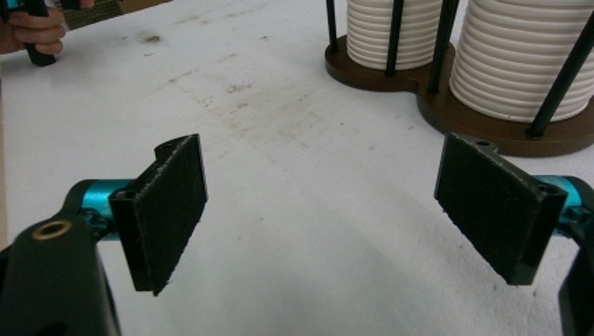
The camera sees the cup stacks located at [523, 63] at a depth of 152 mm.
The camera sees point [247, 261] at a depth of 140 mm.
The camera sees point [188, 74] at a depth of 298 mm.
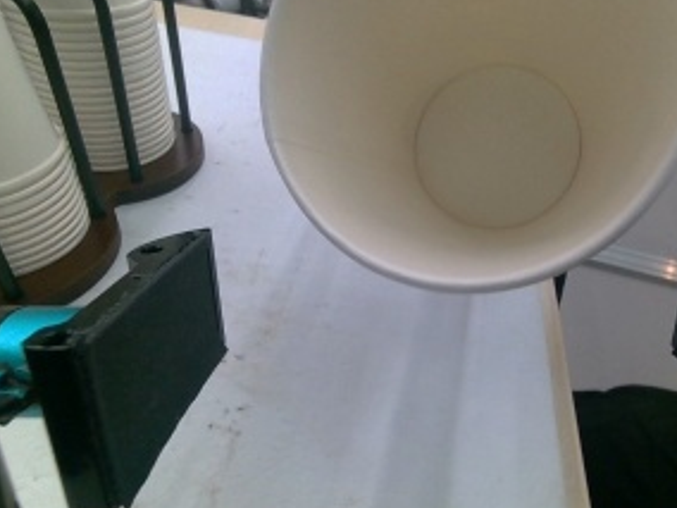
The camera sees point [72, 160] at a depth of 280 mm.
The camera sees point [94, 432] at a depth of 71 mm.
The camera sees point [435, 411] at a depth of 238 mm.
